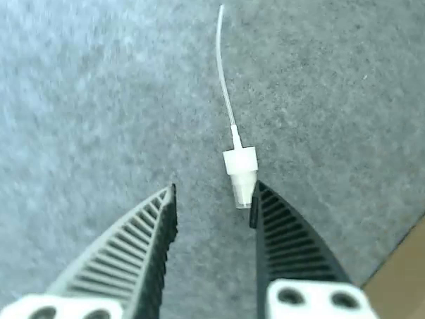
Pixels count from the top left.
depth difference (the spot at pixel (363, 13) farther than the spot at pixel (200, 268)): 0.034 m
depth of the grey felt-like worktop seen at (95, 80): 0.200 m
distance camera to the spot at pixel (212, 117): 0.214 m
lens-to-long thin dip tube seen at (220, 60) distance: 0.217 m
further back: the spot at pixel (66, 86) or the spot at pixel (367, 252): The spot at pixel (367, 252)
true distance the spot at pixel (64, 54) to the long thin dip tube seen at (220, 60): 0.099 m
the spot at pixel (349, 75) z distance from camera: 0.236 m
